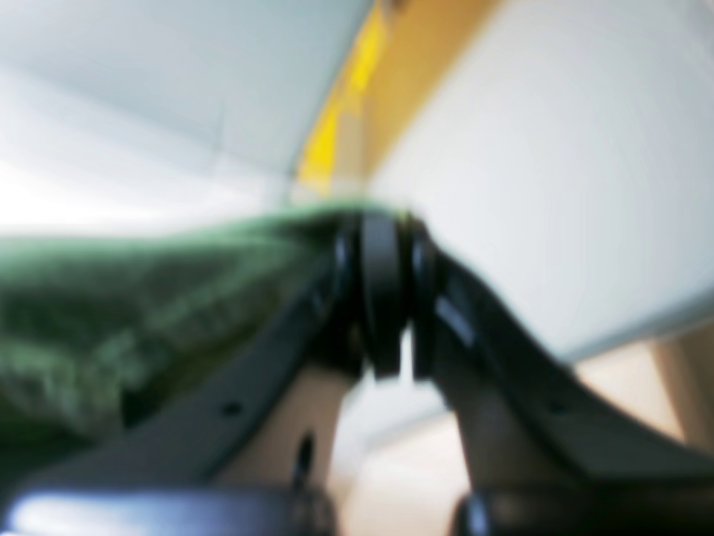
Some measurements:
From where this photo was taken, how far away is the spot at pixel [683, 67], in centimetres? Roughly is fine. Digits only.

25

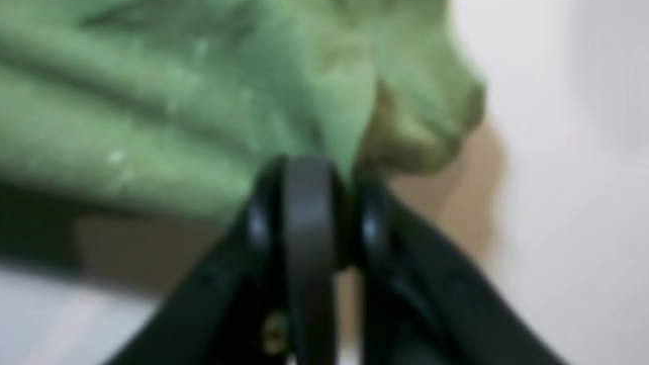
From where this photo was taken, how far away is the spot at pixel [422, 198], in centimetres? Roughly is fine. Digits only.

19

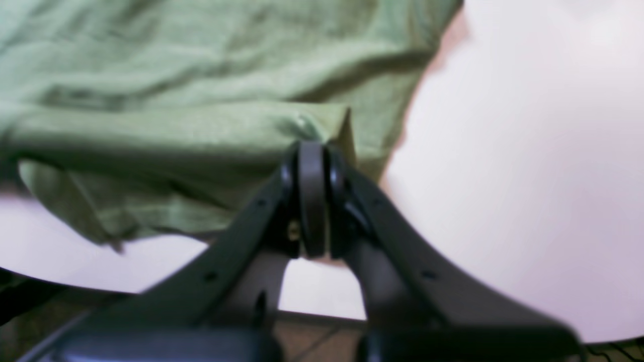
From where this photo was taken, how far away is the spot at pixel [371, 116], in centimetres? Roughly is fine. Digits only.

18

